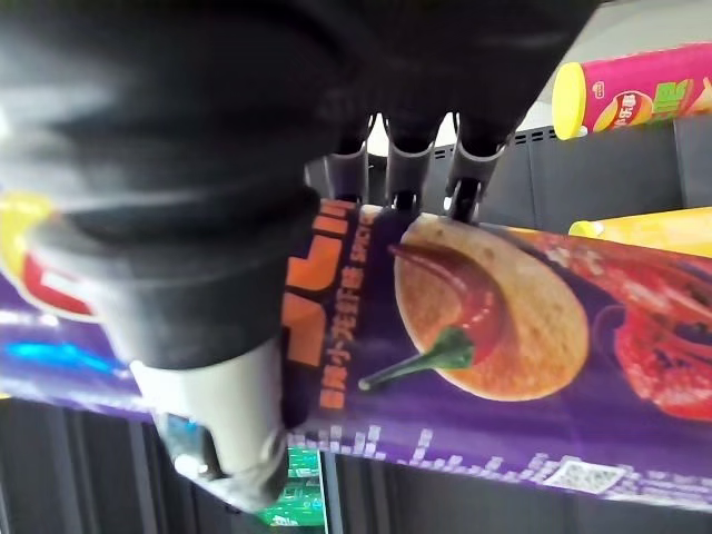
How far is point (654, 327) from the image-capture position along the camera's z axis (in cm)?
9.2

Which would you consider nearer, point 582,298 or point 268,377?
point 268,377

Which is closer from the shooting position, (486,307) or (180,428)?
(180,428)

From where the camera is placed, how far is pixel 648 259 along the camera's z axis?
0.342ft

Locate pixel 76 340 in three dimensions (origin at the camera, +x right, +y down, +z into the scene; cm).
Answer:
(-7.1, 1.6, 8.7)

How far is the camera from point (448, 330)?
0.09 metres

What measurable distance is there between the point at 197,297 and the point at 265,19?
3.8 cm

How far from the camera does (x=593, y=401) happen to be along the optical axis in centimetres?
8.6

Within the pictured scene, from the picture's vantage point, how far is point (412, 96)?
6.8cm

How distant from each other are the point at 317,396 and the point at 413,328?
31mm

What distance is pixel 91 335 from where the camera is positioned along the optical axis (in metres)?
0.09

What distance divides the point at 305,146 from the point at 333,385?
6.0 cm

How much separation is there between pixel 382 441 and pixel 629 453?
63mm

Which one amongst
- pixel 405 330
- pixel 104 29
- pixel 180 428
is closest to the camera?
pixel 104 29

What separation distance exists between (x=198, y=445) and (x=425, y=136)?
0.11 meters

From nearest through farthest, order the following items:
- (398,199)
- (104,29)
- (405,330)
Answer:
(104,29) → (405,330) → (398,199)

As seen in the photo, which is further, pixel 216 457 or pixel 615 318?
pixel 615 318

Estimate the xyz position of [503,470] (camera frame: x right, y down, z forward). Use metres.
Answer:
(0.042, 0.052, 0.092)

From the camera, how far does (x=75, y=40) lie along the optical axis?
3.3 centimetres

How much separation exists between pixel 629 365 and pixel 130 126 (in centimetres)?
11.8

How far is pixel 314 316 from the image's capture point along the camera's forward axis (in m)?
0.09

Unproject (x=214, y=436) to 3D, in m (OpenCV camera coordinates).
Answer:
(-0.028, 0.033, 0.070)

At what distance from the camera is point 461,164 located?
0.12 meters
